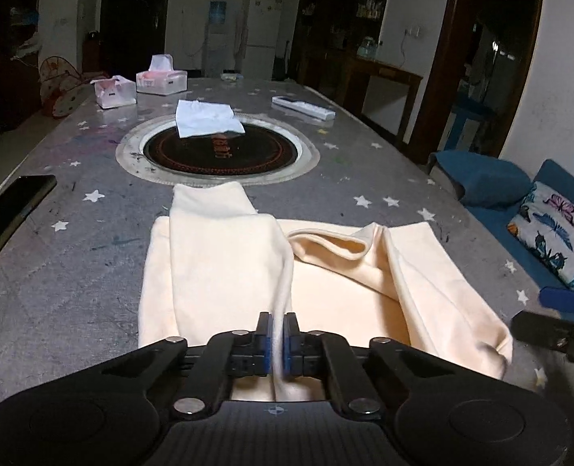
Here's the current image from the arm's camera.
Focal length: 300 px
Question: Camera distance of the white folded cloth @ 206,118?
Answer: ~20 inches.

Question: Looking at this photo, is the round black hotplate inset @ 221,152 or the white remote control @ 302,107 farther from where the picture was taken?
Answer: The white remote control.

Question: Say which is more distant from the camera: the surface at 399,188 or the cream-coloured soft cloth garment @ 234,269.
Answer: The surface at 399,188.

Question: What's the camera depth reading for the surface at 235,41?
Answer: ~155 inches.

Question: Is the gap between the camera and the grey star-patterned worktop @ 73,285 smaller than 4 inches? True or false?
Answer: False.

